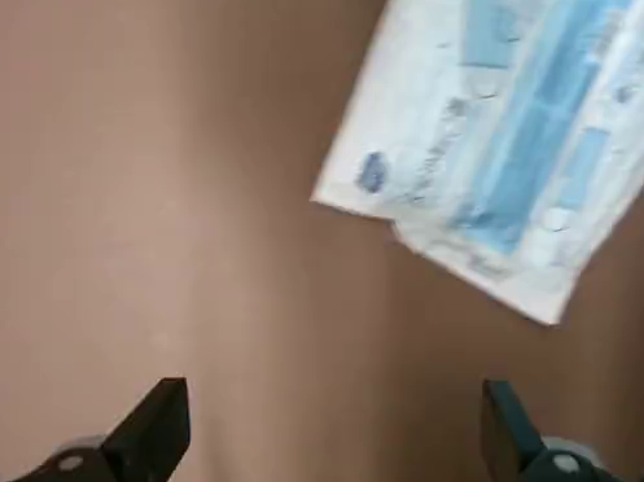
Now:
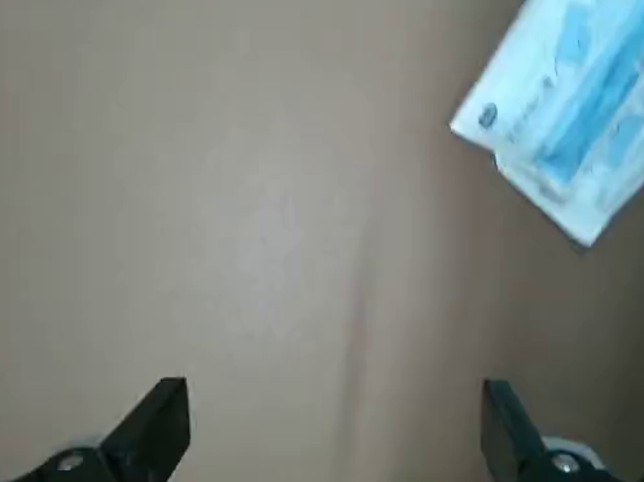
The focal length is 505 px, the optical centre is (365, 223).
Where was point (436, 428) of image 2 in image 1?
out of view
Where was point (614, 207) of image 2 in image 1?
[581, 264]
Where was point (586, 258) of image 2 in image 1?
[551, 331]
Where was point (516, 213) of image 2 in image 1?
[443, 298]
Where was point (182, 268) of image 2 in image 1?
out of view
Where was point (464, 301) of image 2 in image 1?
[392, 425]
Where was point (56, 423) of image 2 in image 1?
out of view
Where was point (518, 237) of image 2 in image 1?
[453, 329]
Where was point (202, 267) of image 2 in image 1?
out of view
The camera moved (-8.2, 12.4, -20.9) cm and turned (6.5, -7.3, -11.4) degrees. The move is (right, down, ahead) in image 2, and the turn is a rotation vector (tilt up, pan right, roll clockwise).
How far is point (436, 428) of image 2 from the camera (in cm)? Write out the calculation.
In image 1: out of view, so can't triangulate
Depth by eye ≈ 63.2 cm
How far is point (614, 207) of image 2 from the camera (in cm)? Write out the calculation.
In image 1: (581, 264)
Lens distortion: small
Corrected for the turn = (581, 264) rotated by (-6.5, 7.3, 11.4) degrees = (648, 380)
Shift in y = 380 - 207 = 173 px
Pixels from centre = 380 - 223 = 157 px
Depth = (focal length · move down - pixels from centre · move ahead) / shift = (505 · 12.4 - 157 · (-20.9)) / 173 = (6262 - (-3281.3)) / 173 = 9543.3 / 173 = 55.2 cm
